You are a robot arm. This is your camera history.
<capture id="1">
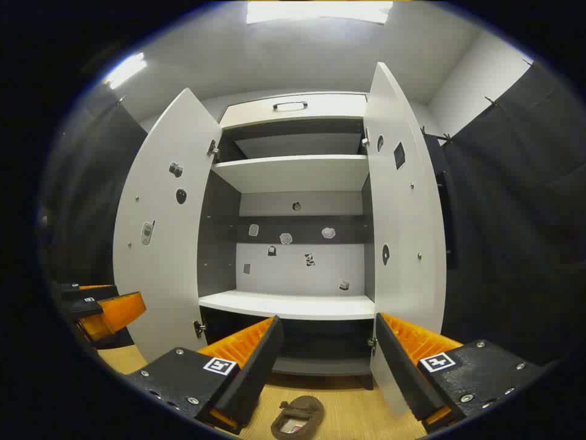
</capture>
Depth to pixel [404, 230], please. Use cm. 24.7 cm
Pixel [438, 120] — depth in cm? 130.0 cm
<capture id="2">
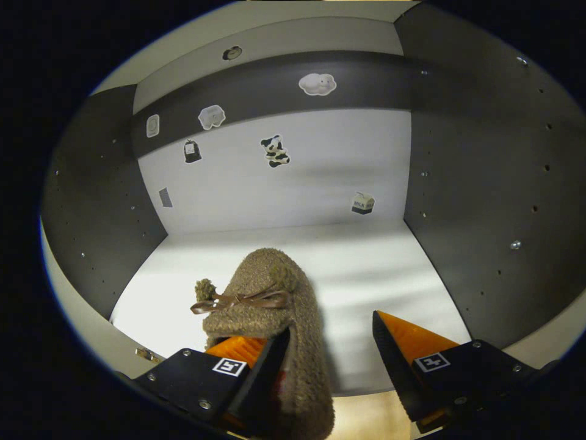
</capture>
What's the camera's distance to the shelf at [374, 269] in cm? 23.2 cm
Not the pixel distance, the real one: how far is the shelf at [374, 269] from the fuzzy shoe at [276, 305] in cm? 16.4 cm
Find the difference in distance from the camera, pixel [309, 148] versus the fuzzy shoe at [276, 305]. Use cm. 15.4 cm
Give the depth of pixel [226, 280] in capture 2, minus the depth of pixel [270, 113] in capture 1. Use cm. -34.2 cm
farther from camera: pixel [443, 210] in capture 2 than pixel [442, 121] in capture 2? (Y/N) Y
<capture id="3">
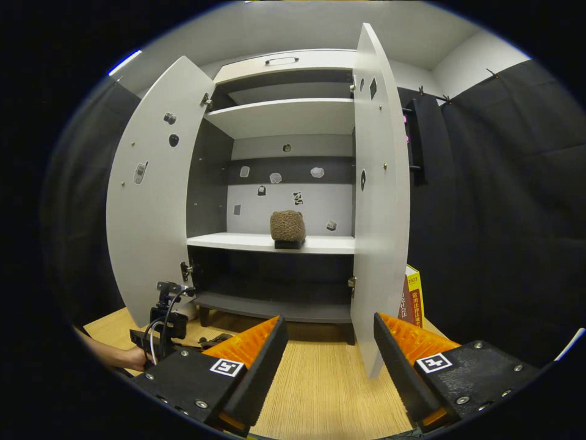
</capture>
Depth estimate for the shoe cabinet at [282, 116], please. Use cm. 59.1 cm
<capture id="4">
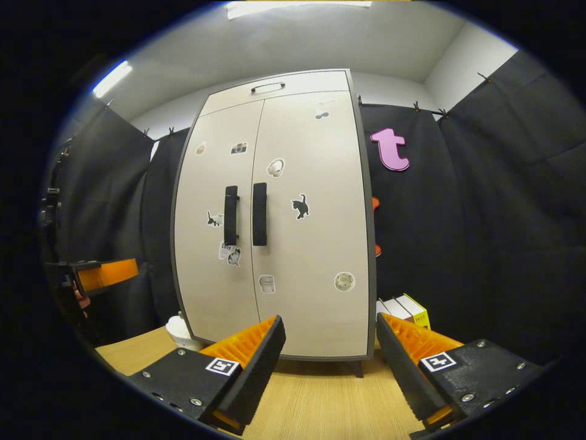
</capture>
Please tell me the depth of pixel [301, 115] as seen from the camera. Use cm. 45.5 cm
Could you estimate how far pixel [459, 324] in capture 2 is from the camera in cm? 11.7 cm
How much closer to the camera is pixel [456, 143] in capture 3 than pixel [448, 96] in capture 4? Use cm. 22.1 cm
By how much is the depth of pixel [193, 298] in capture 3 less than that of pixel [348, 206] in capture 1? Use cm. 27.0 cm
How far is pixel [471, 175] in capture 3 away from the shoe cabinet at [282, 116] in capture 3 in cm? 97.1 cm
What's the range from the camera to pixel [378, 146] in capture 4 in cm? 92.4 cm
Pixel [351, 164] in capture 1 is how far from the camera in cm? 55.6 cm
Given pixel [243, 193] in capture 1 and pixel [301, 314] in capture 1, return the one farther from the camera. pixel [243, 193] in capture 1
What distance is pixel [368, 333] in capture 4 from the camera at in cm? 36.2 cm
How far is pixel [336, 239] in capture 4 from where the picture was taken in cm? 39.9 cm
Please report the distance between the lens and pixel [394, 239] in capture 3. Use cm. 17.6 cm
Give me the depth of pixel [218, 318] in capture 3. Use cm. 56.0 cm
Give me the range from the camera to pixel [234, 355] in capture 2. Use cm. 7.9 cm
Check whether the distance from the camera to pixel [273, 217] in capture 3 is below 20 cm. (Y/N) N
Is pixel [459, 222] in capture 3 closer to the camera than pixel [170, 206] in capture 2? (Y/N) N
